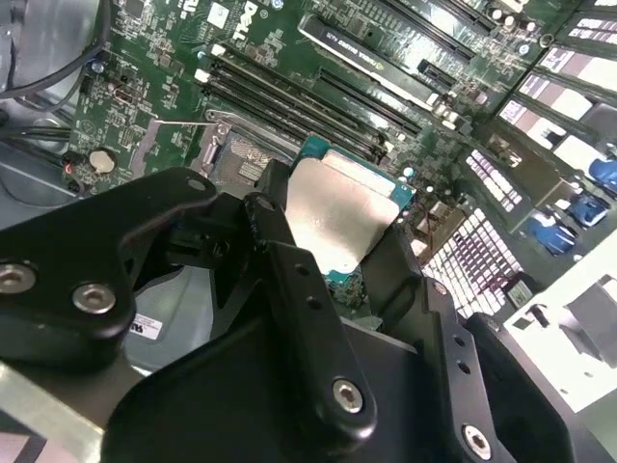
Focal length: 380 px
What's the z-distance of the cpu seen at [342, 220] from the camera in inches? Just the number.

5.6

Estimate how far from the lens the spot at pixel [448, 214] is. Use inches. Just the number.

12.7

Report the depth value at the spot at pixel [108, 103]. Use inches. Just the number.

11.6

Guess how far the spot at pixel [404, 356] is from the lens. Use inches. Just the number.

3.5

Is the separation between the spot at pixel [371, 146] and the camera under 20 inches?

Yes

